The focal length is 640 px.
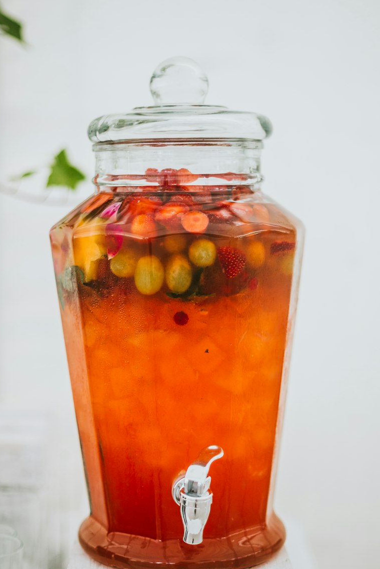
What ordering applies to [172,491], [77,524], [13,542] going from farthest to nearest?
1. [77,524]
2. [13,542]
3. [172,491]

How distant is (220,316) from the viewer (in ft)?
2.08

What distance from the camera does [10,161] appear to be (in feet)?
3.78

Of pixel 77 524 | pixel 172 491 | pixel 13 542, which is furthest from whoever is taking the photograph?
pixel 77 524

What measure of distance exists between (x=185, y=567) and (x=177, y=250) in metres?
0.33

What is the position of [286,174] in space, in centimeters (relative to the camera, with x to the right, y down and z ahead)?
(17, -19, 112)

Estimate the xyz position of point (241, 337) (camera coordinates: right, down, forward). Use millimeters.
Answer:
(53, 54, 651)

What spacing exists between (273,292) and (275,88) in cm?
57

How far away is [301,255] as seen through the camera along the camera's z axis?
715mm

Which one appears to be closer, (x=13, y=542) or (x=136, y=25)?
(x=13, y=542)

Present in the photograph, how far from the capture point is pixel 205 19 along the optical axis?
110cm

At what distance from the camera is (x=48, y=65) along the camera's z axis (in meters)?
1.12

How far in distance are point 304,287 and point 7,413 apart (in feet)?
1.81

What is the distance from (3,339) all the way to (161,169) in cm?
65

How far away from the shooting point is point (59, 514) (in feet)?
3.38

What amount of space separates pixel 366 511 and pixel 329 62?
0.82m

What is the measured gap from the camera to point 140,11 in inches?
43.4

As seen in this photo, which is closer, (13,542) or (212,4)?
(13,542)

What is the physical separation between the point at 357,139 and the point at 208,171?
0.53 meters

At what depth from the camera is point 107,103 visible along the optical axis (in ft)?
3.67

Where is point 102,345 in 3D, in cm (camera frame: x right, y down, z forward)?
(-9, 6, 66)

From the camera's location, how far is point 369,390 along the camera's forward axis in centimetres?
117

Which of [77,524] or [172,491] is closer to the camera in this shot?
[172,491]
